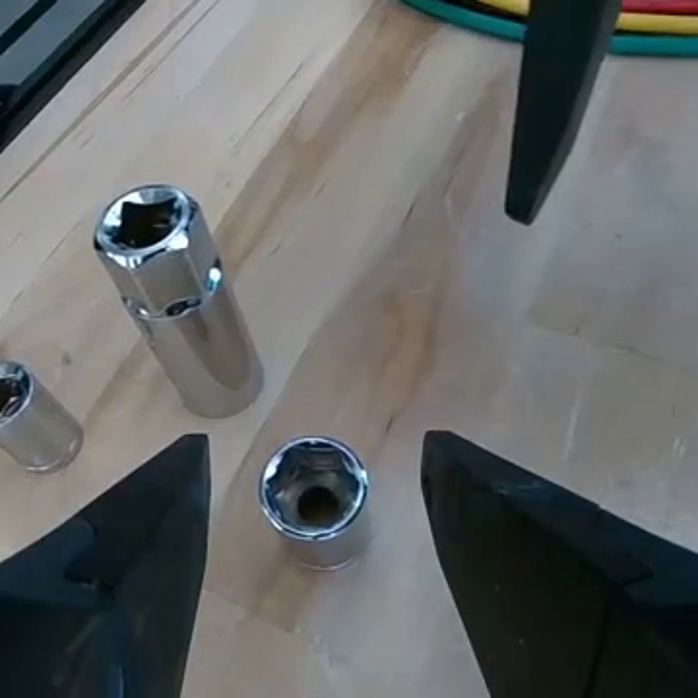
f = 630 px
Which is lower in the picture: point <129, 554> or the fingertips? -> Point <129, 554>.
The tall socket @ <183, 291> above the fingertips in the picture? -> Yes.
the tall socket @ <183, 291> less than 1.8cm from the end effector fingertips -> No.
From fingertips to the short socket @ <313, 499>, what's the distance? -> 1.4cm.
